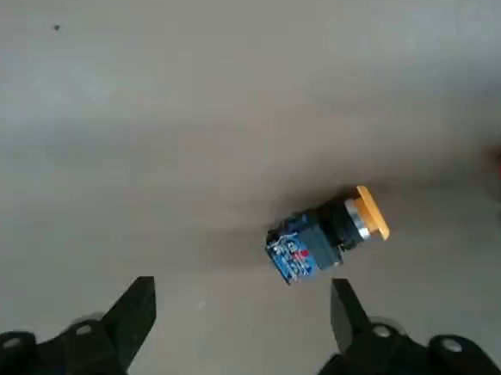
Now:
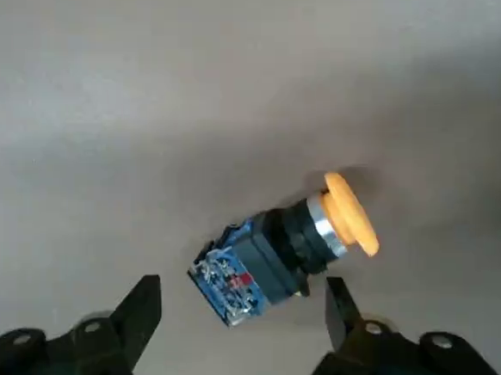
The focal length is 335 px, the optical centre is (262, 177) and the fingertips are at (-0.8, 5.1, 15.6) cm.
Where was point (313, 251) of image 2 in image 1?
[349, 236]
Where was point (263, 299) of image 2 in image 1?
[315, 266]
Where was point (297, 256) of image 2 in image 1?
[339, 239]
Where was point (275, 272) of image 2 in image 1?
[325, 249]
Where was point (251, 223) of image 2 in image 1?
[307, 217]
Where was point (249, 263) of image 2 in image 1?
[308, 243]
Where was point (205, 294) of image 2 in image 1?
[276, 263]
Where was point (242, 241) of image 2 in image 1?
[304, 229]
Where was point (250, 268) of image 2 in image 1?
[309, 247]
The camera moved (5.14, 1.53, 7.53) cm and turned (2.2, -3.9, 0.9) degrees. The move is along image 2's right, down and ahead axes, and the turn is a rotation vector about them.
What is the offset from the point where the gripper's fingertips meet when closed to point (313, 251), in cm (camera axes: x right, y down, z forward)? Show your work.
Same point in image 1: (349, 236)
Lens distortion: small
Corrected for the turn = (349, 236) rotated by (-2.2, 3.9, -0.9) degrees = (376, 249)
Parallax in x = 376 − 313 = 63 px
Pixels from centre = 376 − 262 = 114 px
Depth = (focal length × move right − pixels from centre × move ahead) / parallax = (335 × 5.14 − 114 × 7.53) / 63 = (1721.9 − 858.42) / 63 = 863.48 / 63 = 13.7 cm
Right of the camera = (x − centre x) × depth / focal length = (313 − 262) × 13.7 / 335 = 2.1 cm
Down from the camera = (y − centre y) × depth / focal length = (251 − 177) × 13.7 / 335 = 3.0 cm
Offset = (right, down, depth) − fingertips = (2.1, 3.0, 13.7) − (-0.8, 5.1, 15.6) = (2.9, -2.1, -1.9) cm
Would closing now pinch that exact spot? no
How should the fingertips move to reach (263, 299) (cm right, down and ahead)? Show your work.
Same point in image 1: (315, 266)
Lens distortion: small
Corrected for the turn = (315, 266) rotated by (-2.2, 3.9, -0.9) degrees = (341, 280)
Parallax in x = 341 − 263 = 78 px
Pixels from centre = 341 − 262 = 79 px
Depth = (focal length × move right − pixels from centre × move ahead) / parallax = (335 × 5.14 − 79 × 7.53) / 78 = (1721.9 − 594.87) / 78 = 1127.03 / 78 = 14.4 cm
Right of the camera = (x − centre x) × depth / focal length = (263 − 262) × 14.4 / 335 = 0.0 cm
Down from the camera = (y − centre y) × depth / focal length = (299 − 177) × 14.4 / 335 = 5.2 cm
Offset = (right, down, depth) − fingertips = (0.0, 5.2, 14.4) − (-0.8, 5.1, 15.6) = (0.8, 0.1, -1.2) cm
Would closing now pinch that exact spot? yes
